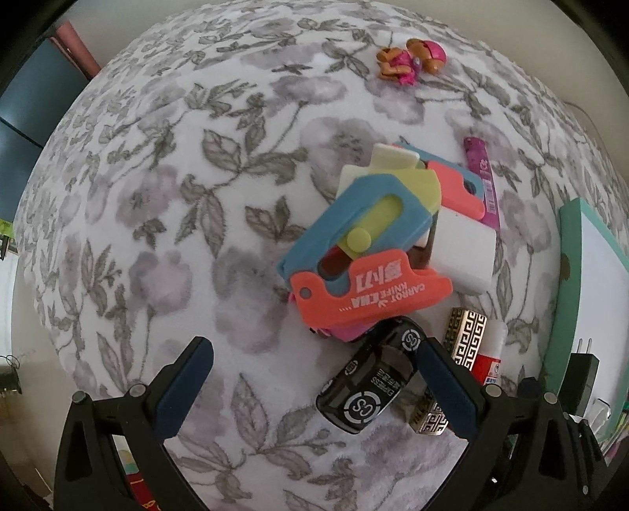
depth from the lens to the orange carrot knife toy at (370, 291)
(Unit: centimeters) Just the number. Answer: 10.1
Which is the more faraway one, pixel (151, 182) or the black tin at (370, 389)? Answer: pixel (151, 182)
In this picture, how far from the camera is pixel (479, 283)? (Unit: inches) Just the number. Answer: 4.4
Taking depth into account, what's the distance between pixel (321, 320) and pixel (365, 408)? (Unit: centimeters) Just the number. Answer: 5.2
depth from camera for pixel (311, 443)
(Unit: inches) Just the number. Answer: 5.0
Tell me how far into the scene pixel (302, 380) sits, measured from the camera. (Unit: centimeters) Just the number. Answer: 13.4
